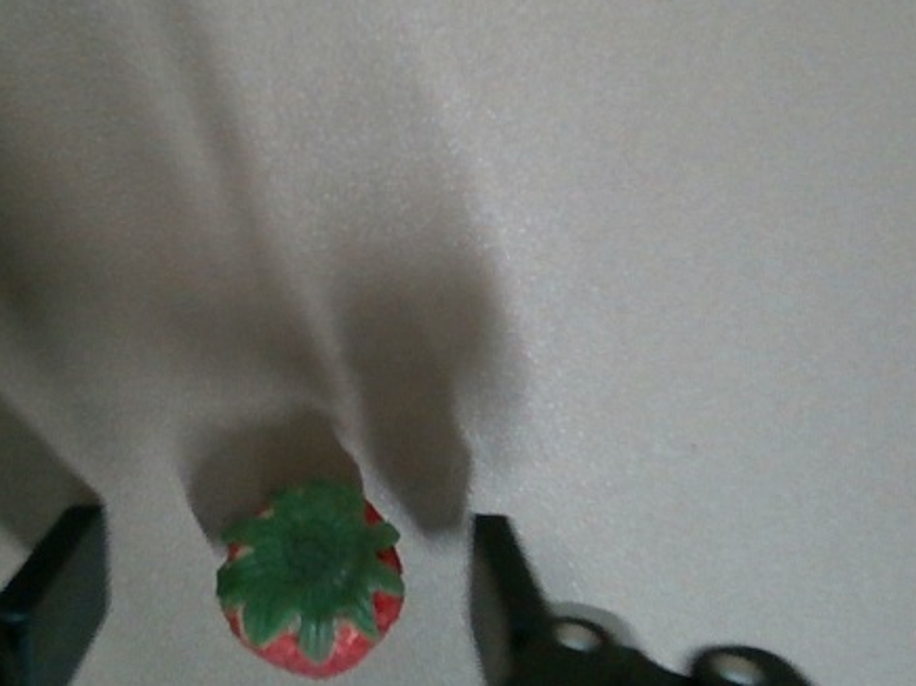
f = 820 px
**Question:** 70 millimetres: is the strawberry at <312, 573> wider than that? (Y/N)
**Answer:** N

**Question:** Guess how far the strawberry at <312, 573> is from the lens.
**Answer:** approx. 0.135 metres

